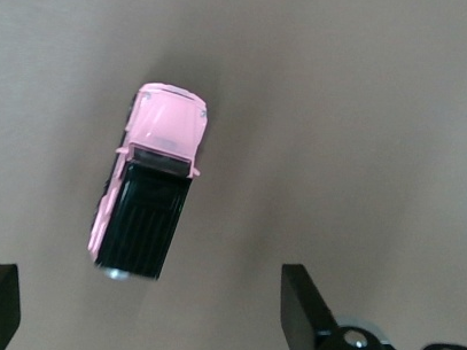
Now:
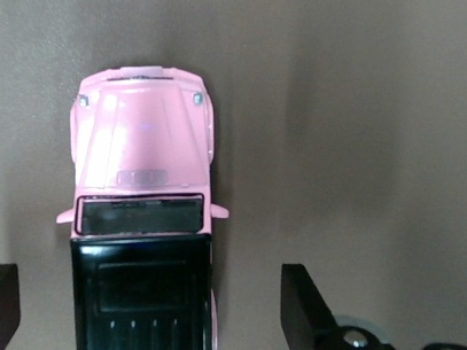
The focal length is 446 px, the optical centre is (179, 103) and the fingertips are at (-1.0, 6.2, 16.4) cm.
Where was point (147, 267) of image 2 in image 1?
[159, 184]
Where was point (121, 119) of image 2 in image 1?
[162, 111]
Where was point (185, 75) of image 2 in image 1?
[199, 99]
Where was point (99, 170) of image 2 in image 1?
[144, 132]
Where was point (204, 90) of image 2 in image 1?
[206, 110]
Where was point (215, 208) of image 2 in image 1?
[195, 169]
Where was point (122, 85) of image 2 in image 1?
[166, 94]
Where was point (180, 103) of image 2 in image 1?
[193, 113]
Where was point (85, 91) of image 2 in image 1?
[147, 90]
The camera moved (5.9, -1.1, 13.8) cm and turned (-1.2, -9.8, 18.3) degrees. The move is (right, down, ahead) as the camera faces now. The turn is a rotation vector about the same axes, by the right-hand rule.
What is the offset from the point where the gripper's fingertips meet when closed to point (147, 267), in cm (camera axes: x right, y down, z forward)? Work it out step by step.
In image 1: (159, 184)
Lens distortion: small
Without the rotation = (159, 184) rotated by (1.2, 9.8, -18.3) degrees = (260, 165)
Parallax in x = 260 - 147 = 113 px
Pixels from centre = 260 - 179 = 81 px
Depth = (focal length * move right - pixels from centre * move ahead) / parallax = (446 * 5.9 - 81 * 13.8) / 113 = (2631.4 - 1117.8) / 113 = 1513.6 / 113 = 13.4 cm
Right of the camera = (x - centre x) * depth / focal length = (147 - 179) * 13.4 / 446 = -1.0 cm
Down from the camera = (y - centre y) * depth / focal length = (267 - 103) * 13.4 / 446 = 4.9 cm
Offset = (right, down, depth) - fingertips = (-1.0, 4.9, 13.4) - (-1.0, 6.2, 16.4) = (0.0, -1.3, -3.0) cm
Would closing now pinch that exact spot? maybe
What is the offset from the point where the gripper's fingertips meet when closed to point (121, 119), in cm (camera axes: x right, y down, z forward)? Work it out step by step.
In image 1: (162, 111)
Lens distortion: small
Without the rotation = (162, 111) rotated by (1.2, 9.8, -18.3) degrees = (239, 95)
Parallax in x = 239 - 121 = 118 px
Pixels from centre = 239 - 179 = 60 px
Depth = (focal length * move right - pixels from centre * move ahead) / parallax = (446 * 5.9 - 60 * 13.8) / 118 = (2631.4 - 828) / 118 = 1803.4 / 118 = 15.3 cm
Right of the camera = (x - centre x) * depth / focal length = (121 - 179) * 15.3 / 446 = -2.0 cm
Down from the camera = (y - centre y) * depth / focal length = (119 - 103) * 15.3 / 446 = 0.5 cm
Offset = (right, down, depth) - fingertips = (-2.0, 0.5, 15.3) - (-1.0, 6.2, 16.4) = (-1.0, -5.7, -1.1) cm
Would closing now pinch that exact spot? no
